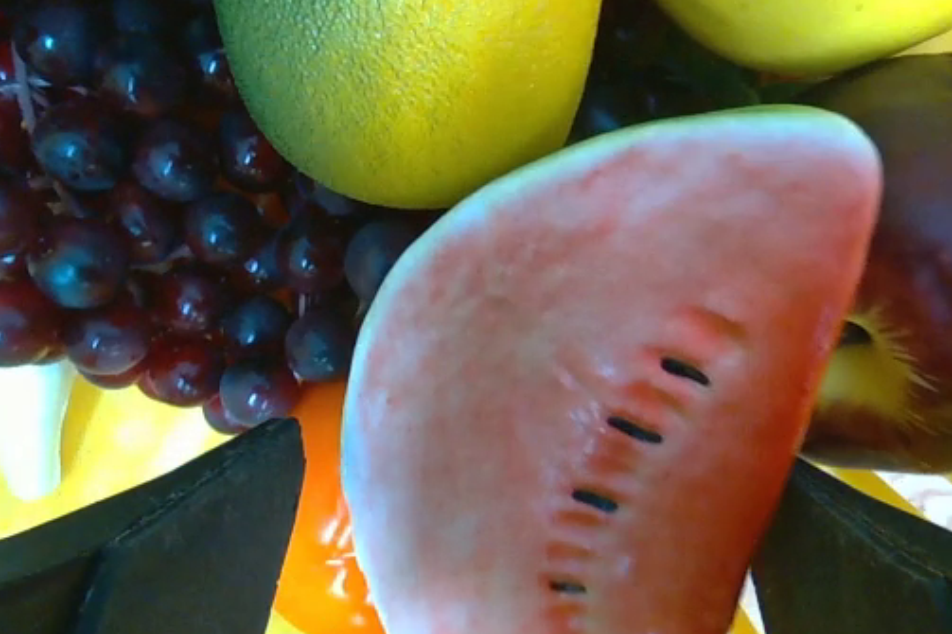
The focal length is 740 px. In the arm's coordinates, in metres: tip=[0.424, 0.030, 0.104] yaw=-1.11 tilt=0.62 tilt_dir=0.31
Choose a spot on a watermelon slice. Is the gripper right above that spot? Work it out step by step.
Watermelon slice: at (589, 364)
Where the gripper would land: (515, 443)
Error right in the image ≈ 0.007 m
Error up in the image ≈ 0.027 m
Image right, in the arm's axes = (cos(yaw), sin(yaw)) = (cos(-1.11), sin(-1.11)) = (0.445, -0.896)
Image up, in the arm's axes = (-sin(yaw), cos(yaw)) = (0.896, 0.445)
Move = error right × image right + error up × image up = 0.007 × (0.445, -0.896) + 0.027 × (0.896, 0.445) = (0.027, 0.006) m
New position = tip + move = (0.424, 0.030) + (0.027, 0.006) = (0.451, 0.036) m
Distance to move = √(0.027² + 0.006²) = 0.028 m
Lined up (within 0.02 m)? 0.028 ≥ 0.02, so no
